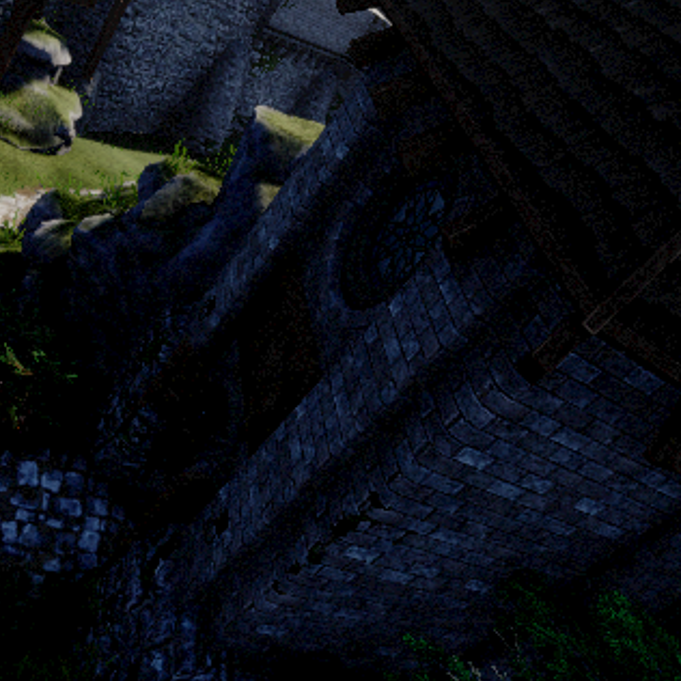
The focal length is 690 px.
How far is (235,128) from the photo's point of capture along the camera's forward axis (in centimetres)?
3716

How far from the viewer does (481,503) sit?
5951 mm

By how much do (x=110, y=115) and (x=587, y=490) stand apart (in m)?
28.2

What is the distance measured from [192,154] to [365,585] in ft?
96.5

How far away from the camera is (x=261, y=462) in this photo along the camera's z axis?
7.12 meters

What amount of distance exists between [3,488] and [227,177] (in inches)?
249

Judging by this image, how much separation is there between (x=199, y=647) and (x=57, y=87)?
22167mm

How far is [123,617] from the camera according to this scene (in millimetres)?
7745

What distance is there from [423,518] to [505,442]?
1.08 metres

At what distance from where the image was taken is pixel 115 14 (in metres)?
24.1

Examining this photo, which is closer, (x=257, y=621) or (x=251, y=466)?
(x=257, y=621)

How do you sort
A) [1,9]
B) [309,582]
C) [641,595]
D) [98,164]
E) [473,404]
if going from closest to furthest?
[473,404]
[309,582]
[641,595]
[1,9]
[98,164]

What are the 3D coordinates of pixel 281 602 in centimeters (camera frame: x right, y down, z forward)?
(-56, 256, 650)

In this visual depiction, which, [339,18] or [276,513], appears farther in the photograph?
[339,18]

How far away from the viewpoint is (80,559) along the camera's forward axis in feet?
30.4

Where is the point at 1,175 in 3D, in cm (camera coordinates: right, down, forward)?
(-946, -449, 2009)

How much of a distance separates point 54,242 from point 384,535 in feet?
28.4

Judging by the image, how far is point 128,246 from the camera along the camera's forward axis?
11.4 meters

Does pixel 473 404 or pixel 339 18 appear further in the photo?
pixel 339 18

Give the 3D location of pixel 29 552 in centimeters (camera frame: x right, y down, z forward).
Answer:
(-405, 282, 895)

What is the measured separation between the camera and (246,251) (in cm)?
985

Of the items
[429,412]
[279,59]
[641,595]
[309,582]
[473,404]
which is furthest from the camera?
[279,59]

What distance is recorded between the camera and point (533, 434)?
17.8ft
